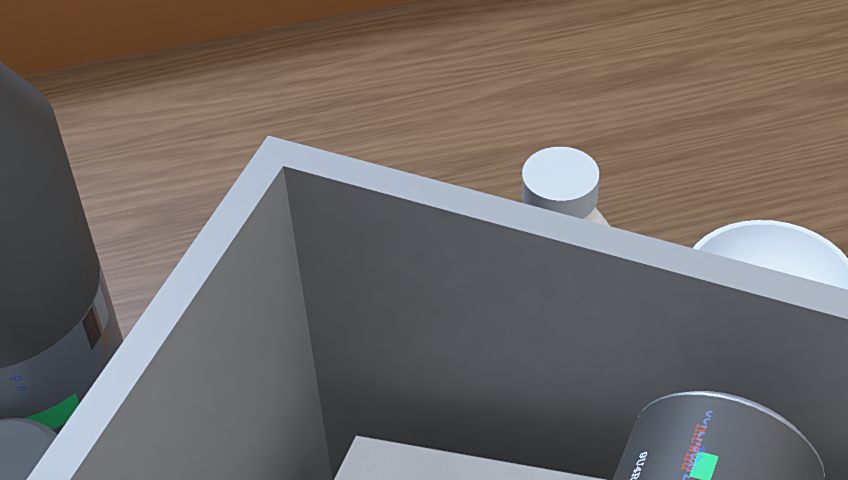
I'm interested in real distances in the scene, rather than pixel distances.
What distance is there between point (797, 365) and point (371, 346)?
0.579 feet

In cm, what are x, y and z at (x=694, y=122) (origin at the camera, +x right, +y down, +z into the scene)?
(15.8, -6.9, 87.3)

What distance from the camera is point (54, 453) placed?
462 mm

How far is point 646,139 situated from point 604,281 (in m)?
0.36

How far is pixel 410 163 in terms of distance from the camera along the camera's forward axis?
33.84 inches

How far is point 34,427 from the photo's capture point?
0.58 m

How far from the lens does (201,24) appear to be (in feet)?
3.06

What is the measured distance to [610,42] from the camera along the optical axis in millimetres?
925

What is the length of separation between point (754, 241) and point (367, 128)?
237mm

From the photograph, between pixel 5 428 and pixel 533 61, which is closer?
pixel 5 428

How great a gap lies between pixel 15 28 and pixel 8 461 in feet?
1.34

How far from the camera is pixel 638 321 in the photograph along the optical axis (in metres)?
0.53

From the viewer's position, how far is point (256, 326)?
1.842ft

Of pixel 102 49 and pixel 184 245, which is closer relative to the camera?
pixel 184 245

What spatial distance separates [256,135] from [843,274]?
344 millimetres

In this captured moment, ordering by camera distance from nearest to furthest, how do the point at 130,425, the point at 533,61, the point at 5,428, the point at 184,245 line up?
1. the point at 130,425
2. the point at 5,428
3. the point at 184,245
4. the point at 533,61

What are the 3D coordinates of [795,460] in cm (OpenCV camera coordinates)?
(12.0, 7.1, 48.0)

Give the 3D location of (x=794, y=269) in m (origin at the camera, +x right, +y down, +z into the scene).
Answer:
(0.195, 0.016, 0.785)

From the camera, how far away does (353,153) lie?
2.845 ft

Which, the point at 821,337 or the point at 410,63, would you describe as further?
the point at 410,63

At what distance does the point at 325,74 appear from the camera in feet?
3.01

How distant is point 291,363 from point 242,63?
36.3cm

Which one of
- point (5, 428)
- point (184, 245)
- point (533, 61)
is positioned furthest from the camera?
point (533, 61)
